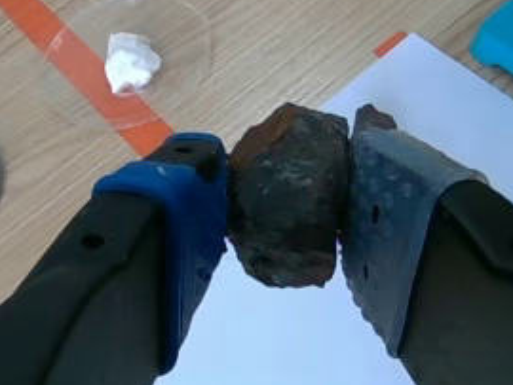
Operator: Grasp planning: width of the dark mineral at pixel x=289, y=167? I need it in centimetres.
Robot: The real width of the dark mineral at pixel x=289, y=167 is roughly 2.2 centimetres.
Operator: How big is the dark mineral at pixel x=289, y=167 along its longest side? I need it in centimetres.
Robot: The actual length of the dark mineral at pixel x=289, y=167 is close to 3.4 centimetres.
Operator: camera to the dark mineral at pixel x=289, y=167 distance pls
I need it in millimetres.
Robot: The dark mineral at pixel x=289, y=167 sits 135 millimetres from the camera.
